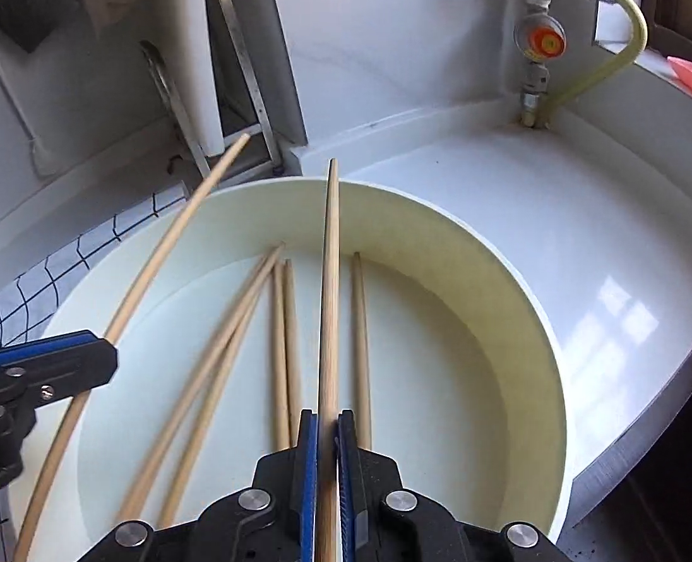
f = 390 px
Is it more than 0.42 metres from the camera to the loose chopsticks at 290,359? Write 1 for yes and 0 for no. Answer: 0
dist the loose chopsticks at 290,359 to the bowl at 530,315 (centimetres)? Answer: 13.2 centimetres
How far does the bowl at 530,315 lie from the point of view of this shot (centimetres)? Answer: That's 16.5 centimetres.
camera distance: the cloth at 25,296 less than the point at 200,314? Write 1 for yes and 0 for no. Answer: 0
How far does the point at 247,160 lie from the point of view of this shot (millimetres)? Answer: Depth: 379 millimetres.
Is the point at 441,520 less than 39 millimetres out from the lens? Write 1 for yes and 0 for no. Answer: 0
